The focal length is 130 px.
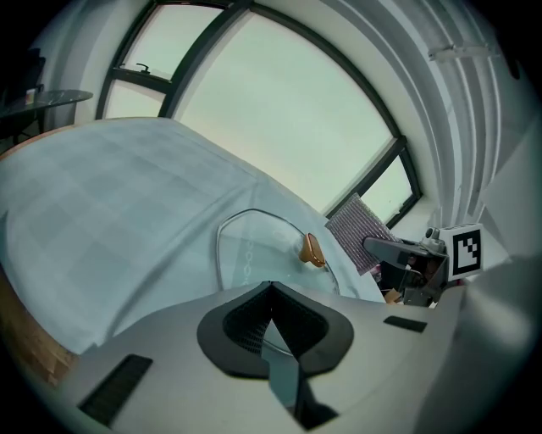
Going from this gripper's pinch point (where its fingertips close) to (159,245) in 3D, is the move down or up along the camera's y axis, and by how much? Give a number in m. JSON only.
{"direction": "up", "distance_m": 0.020}

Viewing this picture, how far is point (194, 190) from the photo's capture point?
0.772ft

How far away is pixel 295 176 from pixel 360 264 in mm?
950

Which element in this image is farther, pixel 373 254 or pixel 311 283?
pixel 311 283

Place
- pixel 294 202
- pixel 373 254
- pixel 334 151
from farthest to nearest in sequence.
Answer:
pixel 334 151, pixel 294 202, pixel 373 254

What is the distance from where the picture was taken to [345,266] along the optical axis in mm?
426

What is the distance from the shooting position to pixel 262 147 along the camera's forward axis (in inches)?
35.16

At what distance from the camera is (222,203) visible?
0.858ft

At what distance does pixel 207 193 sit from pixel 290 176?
886 mm

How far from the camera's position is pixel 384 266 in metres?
0.176

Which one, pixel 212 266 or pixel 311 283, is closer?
pixel 212 266

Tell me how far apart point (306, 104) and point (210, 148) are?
2.538 feet

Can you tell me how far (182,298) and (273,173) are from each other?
1024mm

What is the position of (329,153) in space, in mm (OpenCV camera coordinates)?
(474, -531, 933)

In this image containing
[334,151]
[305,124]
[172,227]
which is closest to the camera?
[172,227]

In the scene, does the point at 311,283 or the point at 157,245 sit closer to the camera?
the point at 157,245

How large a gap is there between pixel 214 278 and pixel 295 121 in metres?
1.050

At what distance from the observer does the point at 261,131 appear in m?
0.830

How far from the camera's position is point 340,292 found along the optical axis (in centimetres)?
28.2

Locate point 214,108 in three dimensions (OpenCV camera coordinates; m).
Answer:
(-0.411, -0.794, 0.711)

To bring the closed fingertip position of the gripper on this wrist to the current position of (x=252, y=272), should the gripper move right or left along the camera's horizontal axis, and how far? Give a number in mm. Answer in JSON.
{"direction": "left", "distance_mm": 37}

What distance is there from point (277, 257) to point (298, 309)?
0.586 feet

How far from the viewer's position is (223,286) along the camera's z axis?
142 millimetres

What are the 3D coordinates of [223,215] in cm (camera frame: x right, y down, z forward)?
(-9.2, -0.5, 23.8)

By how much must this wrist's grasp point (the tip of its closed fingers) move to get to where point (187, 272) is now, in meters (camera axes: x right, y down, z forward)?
(-0.106, 0.010, 0.017)

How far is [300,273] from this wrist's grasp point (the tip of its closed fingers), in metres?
0.164

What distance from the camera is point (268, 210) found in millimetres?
375
